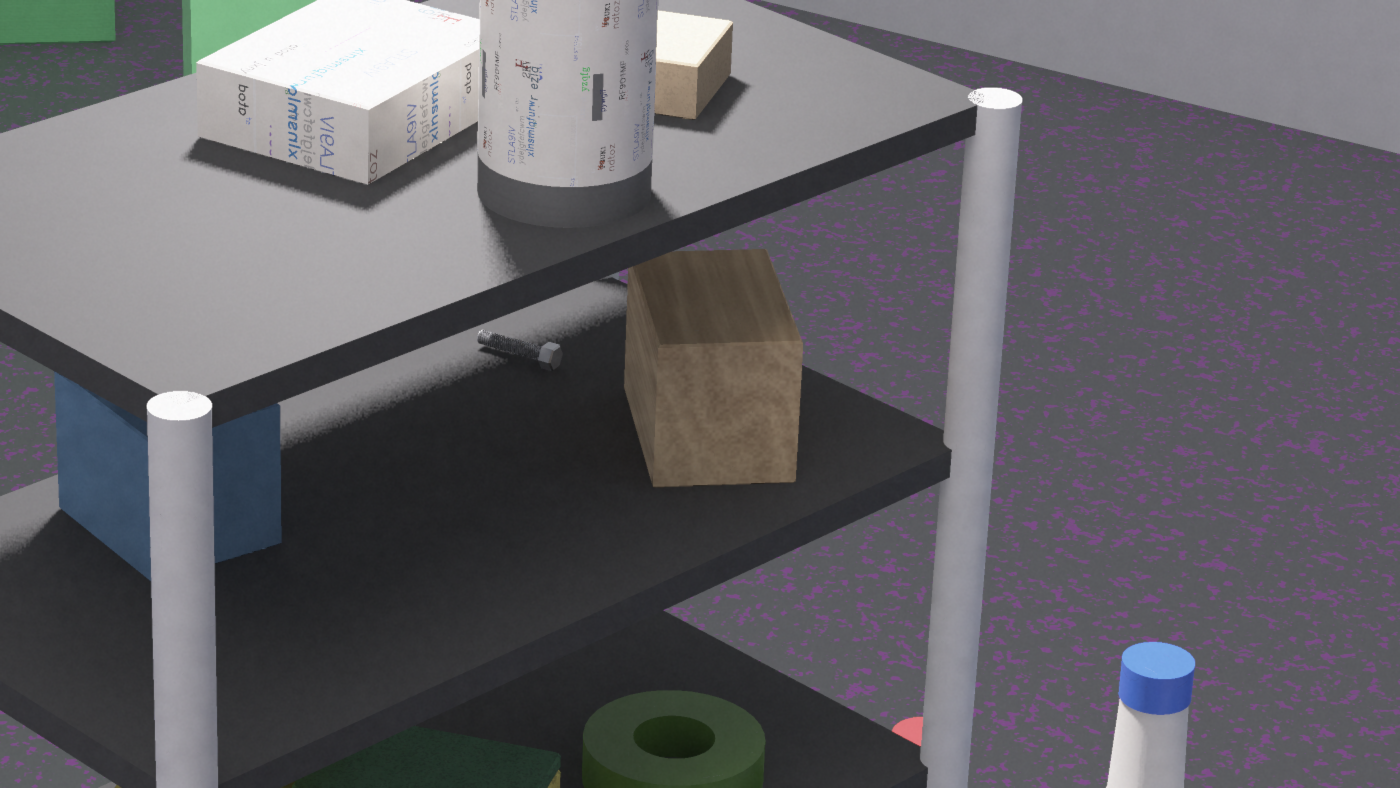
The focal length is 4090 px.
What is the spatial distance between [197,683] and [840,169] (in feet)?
1.02

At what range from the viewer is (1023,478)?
13.103 ft

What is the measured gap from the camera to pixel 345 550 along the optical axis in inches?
57.47

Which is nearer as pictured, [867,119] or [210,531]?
[210,531]

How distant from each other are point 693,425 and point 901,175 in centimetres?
316.5

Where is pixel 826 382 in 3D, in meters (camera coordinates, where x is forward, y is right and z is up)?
(1.596, 0.049, 0.004)

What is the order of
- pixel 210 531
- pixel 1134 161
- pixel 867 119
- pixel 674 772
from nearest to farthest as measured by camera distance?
pixel 210 531 → pixel 867 119 → pixel 674 772 → pixel 1134 161

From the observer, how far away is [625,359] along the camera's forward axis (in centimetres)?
157.6

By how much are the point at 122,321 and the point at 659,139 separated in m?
0.23

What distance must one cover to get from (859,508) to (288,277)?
281 millimetres

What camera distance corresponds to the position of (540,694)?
5.414 ft

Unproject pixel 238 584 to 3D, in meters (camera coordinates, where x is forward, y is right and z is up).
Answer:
(1.435, -0.162, -0.067)

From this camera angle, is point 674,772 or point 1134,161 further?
point 1134,161

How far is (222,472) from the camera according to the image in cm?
143.2

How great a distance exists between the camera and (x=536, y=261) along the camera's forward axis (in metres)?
1.35

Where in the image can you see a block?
(713,369)

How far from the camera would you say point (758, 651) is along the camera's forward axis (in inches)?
144.64

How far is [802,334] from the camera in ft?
13.99

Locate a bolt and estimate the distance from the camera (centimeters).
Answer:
(524,349), 159.8 centimeters
